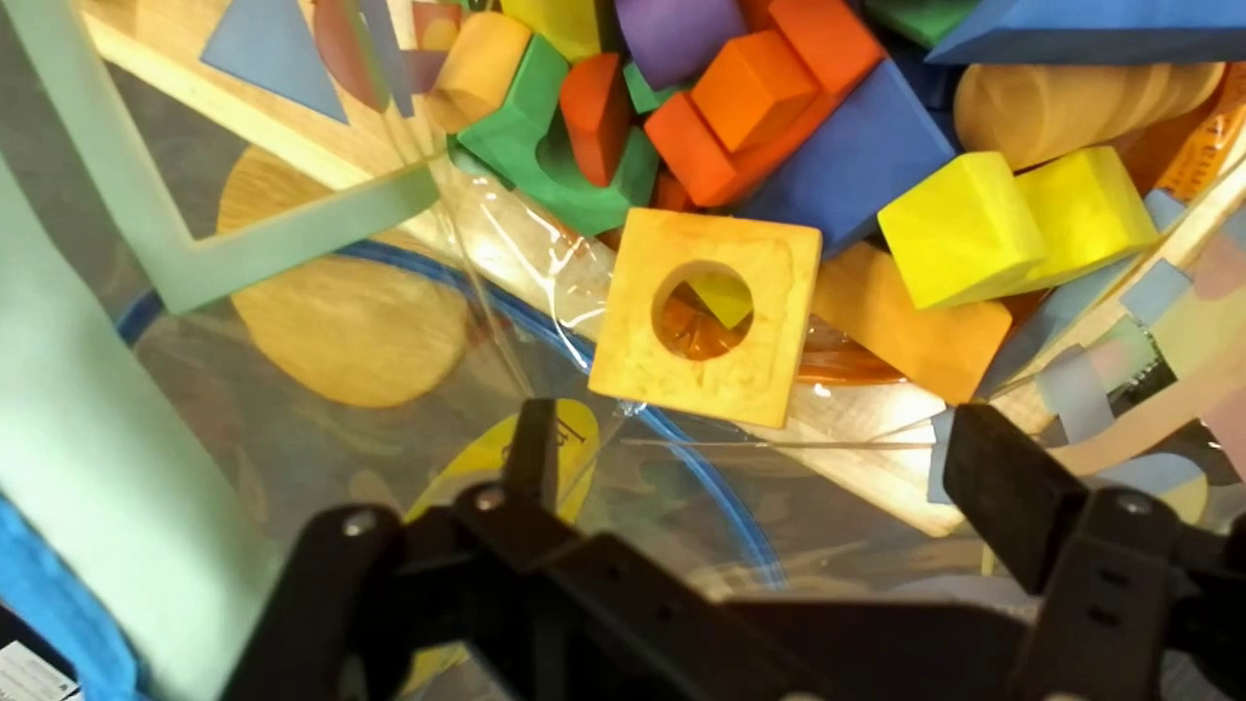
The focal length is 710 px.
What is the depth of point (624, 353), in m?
0.272
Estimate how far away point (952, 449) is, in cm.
15.8
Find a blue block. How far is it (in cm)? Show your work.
Pixel: (856, 156)
Edge pixels: (812, 135), (883, 206)
Span in the image = √((883 − 812)² + (206 − 135)²) = 100 px
Actual span ≈ 3.5 cm
Distance from the camera = focal length × actual span ÷ span in the image = 710 × 3.5 ÷ 100 = 24.9 cm
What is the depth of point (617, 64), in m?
0.274
